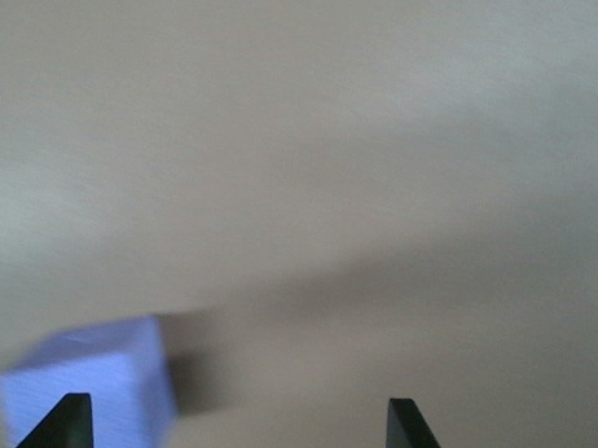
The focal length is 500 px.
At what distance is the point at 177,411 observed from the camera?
0.277 m

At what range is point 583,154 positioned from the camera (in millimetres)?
285

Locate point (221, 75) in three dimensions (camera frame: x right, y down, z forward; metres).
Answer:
(-0.041, -0.078, 0.264)

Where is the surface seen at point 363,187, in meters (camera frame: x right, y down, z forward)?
(0.034, -0.020, 0.276)

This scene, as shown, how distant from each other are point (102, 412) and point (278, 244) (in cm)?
12.0

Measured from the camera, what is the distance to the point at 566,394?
0.296 m

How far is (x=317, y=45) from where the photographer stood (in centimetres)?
26.7

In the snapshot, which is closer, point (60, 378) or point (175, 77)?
point (60, 378)

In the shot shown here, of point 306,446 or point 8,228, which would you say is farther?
point 306,446

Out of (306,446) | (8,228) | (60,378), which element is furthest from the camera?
(306,446)

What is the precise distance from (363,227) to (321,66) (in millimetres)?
89

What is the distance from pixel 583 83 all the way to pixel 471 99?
0.062m

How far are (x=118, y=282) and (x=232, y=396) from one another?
3.54 inches

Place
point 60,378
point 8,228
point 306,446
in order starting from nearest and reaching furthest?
point 60,378 < point 8,228 < point 306,446

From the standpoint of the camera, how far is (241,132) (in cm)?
26.7

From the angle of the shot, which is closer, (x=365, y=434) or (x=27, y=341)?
(x=27, y=341)

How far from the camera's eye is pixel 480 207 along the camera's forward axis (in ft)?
0.927

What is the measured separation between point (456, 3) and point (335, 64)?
0.072 meters

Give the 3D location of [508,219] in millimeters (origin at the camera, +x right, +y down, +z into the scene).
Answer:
(116, -2, 284)

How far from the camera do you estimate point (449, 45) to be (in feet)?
0.898

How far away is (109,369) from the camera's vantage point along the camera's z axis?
0.210m

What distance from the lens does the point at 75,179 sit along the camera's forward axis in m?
0.262

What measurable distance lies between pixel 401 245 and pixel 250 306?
90mm
